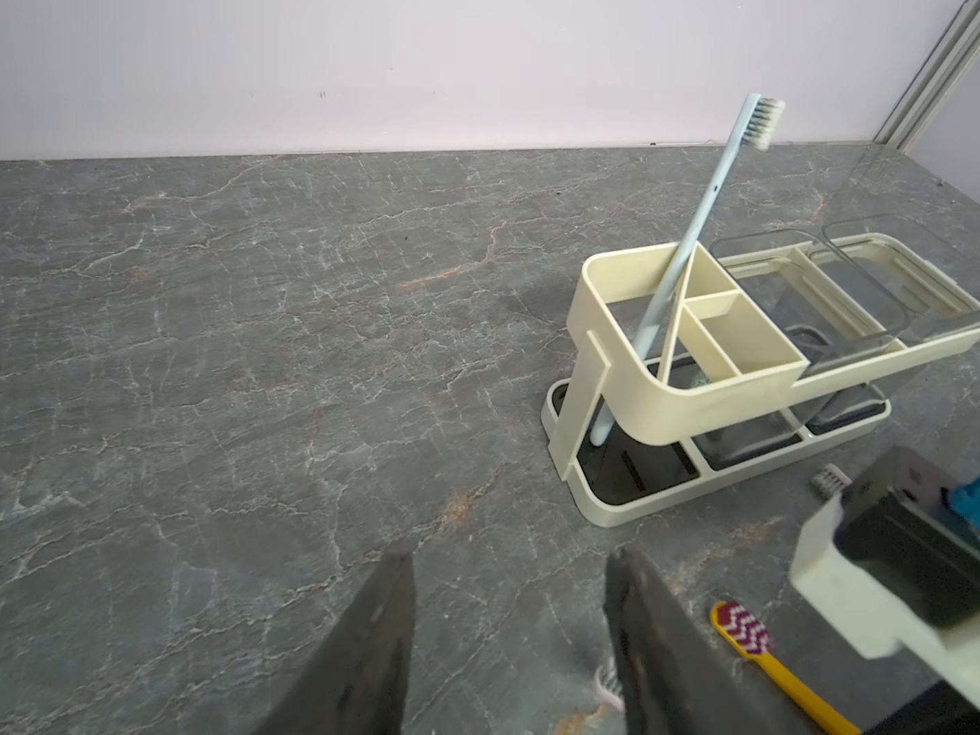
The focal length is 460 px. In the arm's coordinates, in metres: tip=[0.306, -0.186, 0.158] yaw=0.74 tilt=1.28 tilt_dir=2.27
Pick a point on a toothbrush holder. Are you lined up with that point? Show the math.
Toothbrush holder: pixel (730, 399)
Spot straight below the gripper: (460, 710)
Error right in the image ≈ 0.096 m
Error up in the image ≈ 0.079 m
Image right, in the arm's axes = (cos(yaw), sin(yaw)) = (cos(0.74), sin(0.74)) = (0.738, 0.674)
Image up, in the arm's axes = (-sin(yaw), cos(yaw)) = (-0.674, 0.738)
Move = error right · image right + error up · image up = 0.096 · (0.738, 0.674) + 0.079 · (-0.674, 0.738) = (0.018, 0.123) m
Goal = tip + move = (0.306, -0.186) + (0.018, 0.123) = (0.324, -0.063) m
Length of the move = √(0.018² + 0.123²) = 0.124 m
Lined up (within 0.02 m)? 0.124 ≥ 0.02, so no
